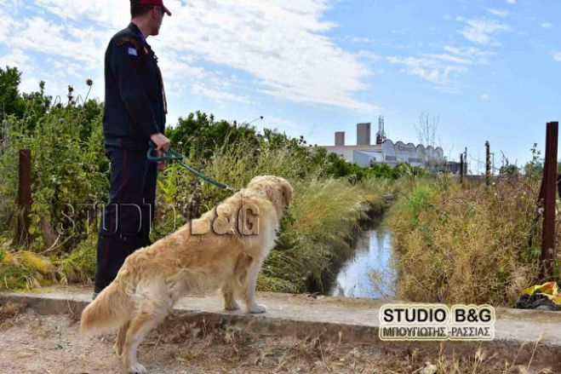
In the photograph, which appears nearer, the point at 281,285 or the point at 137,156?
the point at 137,156

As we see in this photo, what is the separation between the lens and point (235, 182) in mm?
6496

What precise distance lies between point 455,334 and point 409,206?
24.6 ft

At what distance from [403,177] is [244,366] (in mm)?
15429

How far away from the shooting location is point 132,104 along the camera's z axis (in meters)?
3.31

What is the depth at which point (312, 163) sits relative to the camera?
11.6 meters

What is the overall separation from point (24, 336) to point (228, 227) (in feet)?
6.48

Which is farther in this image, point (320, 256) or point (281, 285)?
point (320, 256)

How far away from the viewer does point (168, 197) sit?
582 cm

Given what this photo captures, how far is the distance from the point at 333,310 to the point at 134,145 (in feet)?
6.33

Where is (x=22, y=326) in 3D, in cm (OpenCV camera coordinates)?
(-214, 116, 404)

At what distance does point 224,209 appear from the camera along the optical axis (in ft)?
11.0

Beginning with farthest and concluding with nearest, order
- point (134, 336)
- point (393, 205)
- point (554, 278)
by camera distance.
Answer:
point (393, 205), point (554, 278), point (134, 336)

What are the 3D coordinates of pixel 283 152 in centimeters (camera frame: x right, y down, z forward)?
(5, -56, 779)

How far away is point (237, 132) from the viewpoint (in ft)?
32.4

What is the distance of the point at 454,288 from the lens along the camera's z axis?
471 cm

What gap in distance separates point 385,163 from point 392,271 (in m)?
24.1

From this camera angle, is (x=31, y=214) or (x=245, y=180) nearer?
(x=31, y=214)

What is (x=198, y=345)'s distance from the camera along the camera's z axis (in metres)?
3.50

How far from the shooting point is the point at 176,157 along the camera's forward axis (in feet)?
11.7

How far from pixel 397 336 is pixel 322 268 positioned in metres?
4.11

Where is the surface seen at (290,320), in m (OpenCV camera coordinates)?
(0.07, 0.95, 3.46)

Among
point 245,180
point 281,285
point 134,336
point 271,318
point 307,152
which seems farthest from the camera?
point 307,152
